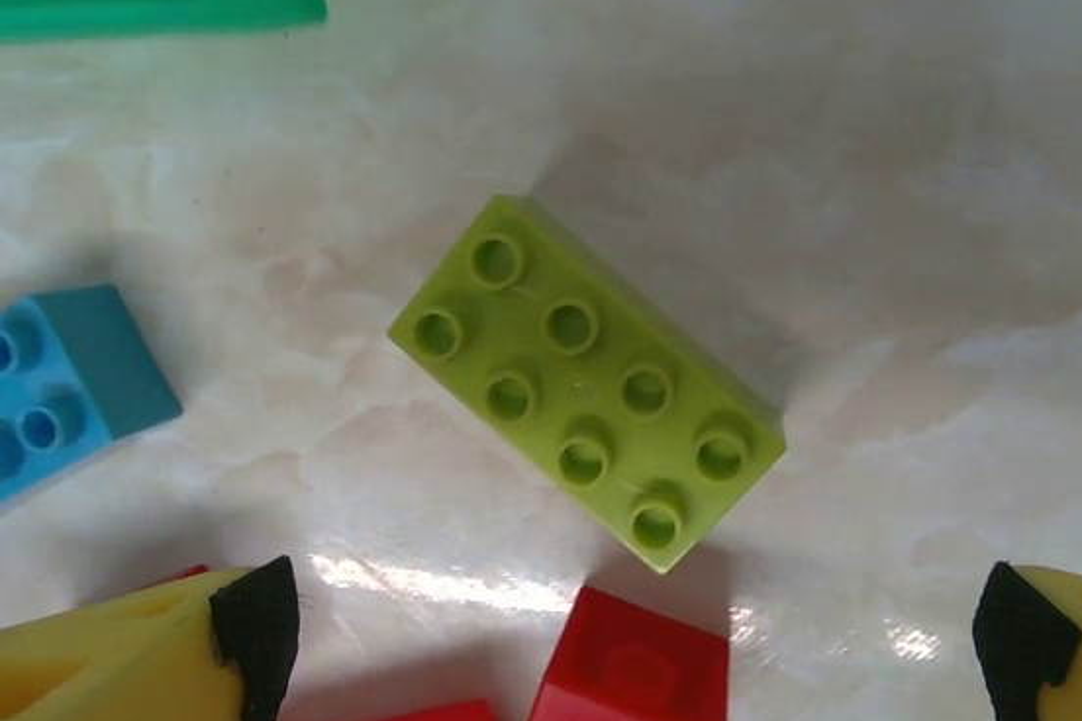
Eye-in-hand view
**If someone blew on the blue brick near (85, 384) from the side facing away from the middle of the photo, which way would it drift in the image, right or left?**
right

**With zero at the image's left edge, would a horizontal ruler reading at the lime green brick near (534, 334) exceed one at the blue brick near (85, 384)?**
yes

